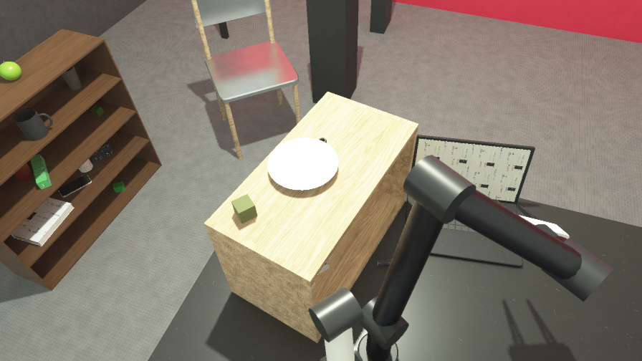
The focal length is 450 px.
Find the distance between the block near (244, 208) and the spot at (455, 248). about 64 centimetres
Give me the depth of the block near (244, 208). about 95 centimetres
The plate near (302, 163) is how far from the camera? about 108 centimetres
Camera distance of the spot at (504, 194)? about 135 centimetres
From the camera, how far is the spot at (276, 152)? about 109 centimetres
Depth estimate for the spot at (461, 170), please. about 133 centimetres
